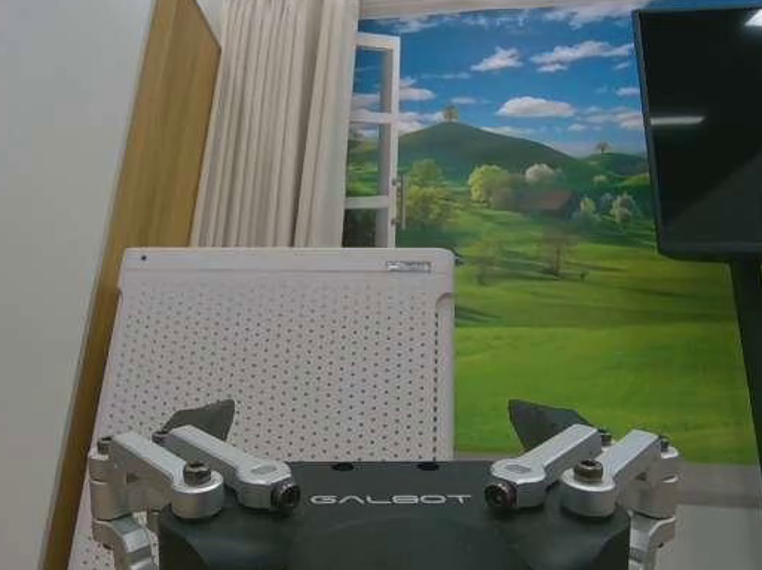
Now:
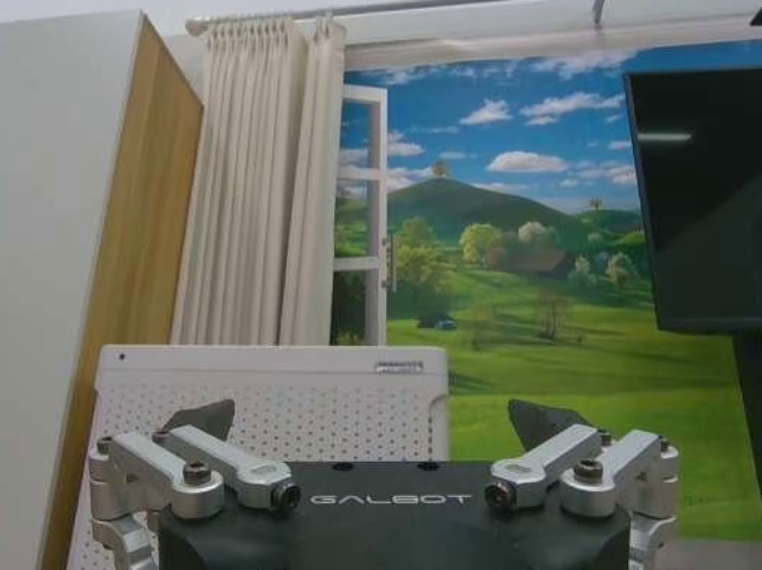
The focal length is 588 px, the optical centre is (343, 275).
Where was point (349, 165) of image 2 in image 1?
[362, 109]
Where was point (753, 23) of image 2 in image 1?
out of view
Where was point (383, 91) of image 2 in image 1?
[397, 39]
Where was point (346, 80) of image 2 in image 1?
[361, 28]
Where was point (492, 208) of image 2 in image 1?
[500, 151]
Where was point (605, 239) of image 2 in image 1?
[610, 181]
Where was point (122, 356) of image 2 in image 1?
[144, 258]
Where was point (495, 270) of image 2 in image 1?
[502, 210]
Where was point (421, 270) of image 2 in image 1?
[429, 209]
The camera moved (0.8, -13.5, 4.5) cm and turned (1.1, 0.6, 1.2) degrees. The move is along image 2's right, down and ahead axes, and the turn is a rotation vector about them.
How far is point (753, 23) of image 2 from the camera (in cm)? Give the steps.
In image 1: out of view, so can't triangulate
Depth: about 138.5 cm
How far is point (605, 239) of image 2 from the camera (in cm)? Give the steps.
In image 1: (610, 181)
Lens distortion: small
Without the rotation = (610, 181) rotated by (-1.1, -0.6, -1.2) degrees = (600, 187)
Parallax in y = 187 - 239 = -52 px
Pixels from centre = 187 - 275 = -88 px
Depth = (focal length * move down - pixels from centre * move ahead) / parallax = (588 * (-13.5) - (-88) * 4.5) / (-52) = (-7938 - (-396)) / (-52) = -7542 / (-52) = 145.0 cm
